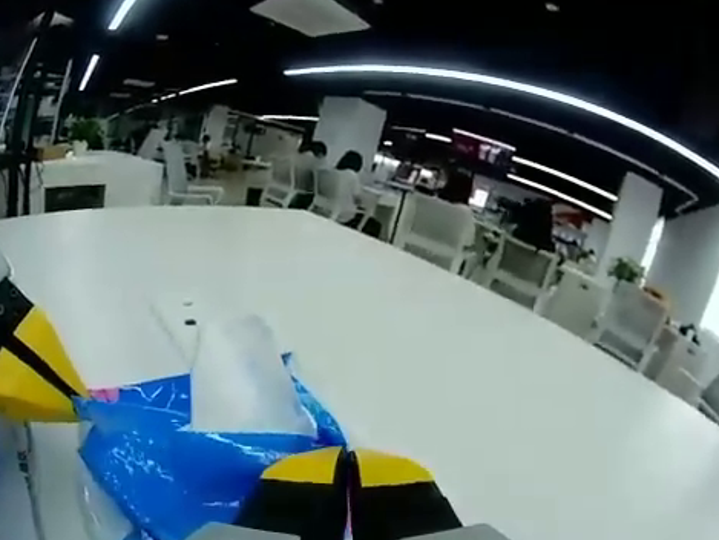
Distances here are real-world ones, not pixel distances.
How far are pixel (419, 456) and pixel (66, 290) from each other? roughly 0.36 metres
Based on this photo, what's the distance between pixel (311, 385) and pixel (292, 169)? roughly 3.45 metres
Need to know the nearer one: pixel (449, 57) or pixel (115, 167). pixel (115, 167)
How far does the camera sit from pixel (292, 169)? roughly 3.39 metres
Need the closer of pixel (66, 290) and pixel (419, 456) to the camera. pixel (419, 456)
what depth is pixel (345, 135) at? roughly 4.90 metres
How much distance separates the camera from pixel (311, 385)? roughly 0.23 metres
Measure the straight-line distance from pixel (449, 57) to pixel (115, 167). roughly 3.70 metres
